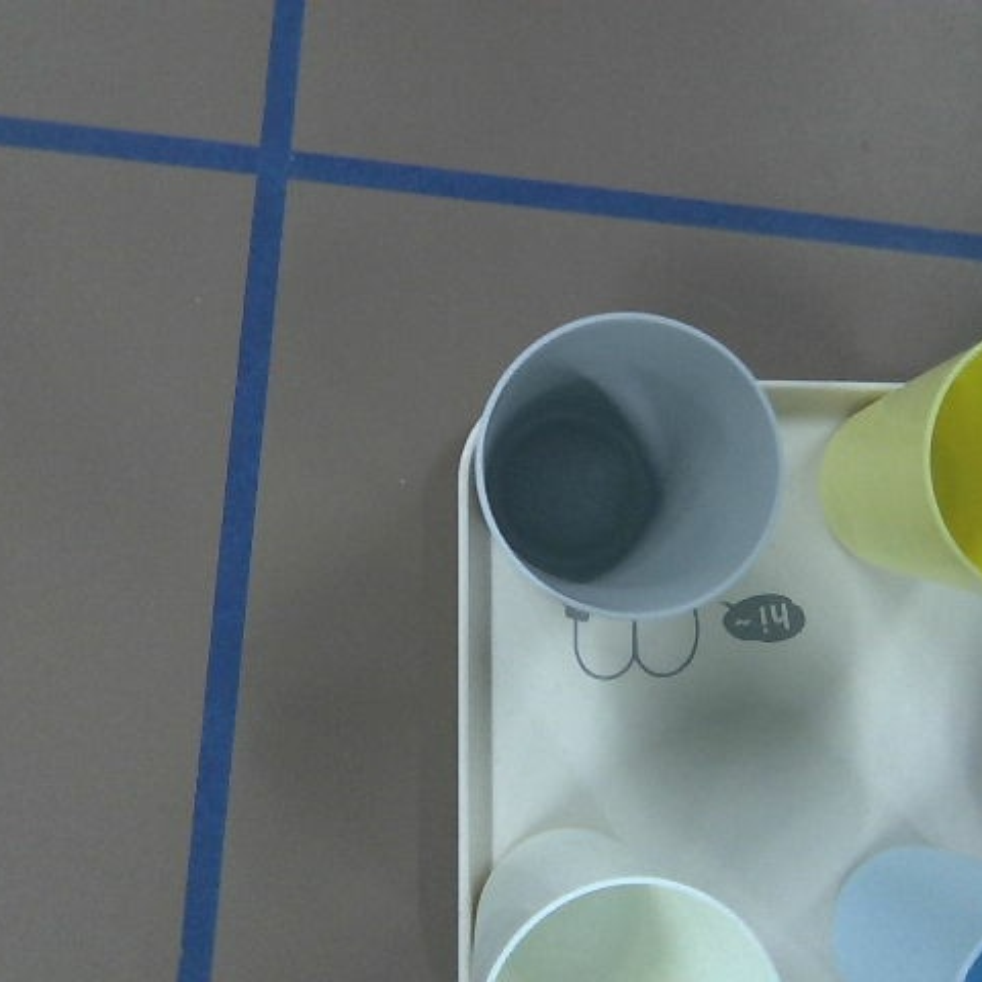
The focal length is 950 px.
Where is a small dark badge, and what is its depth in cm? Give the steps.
Location: (768, 614)
Edge pixels: (723, 617), (805, 617)
Size in pixels = 805 - 723 = 82 px
Actual size ~ 2.8 cm
Distance from the camera = focal length * actual size / size in pixels = 950 * 2.8 / 82 = 32.4 cm
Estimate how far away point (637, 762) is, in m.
0.310
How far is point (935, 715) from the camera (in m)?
0.324
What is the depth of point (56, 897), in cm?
28.6
